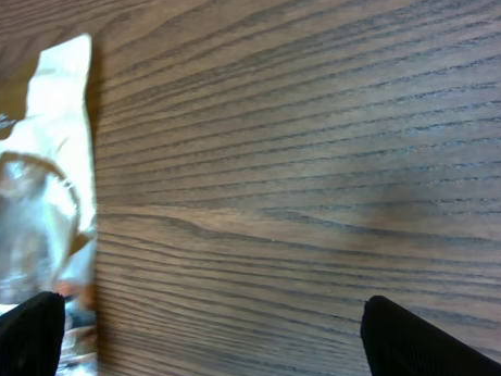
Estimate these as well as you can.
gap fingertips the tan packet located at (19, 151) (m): 0.18
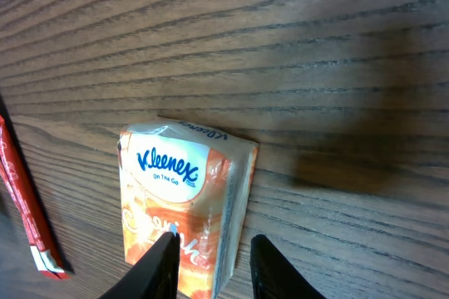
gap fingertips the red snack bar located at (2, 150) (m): 0.18
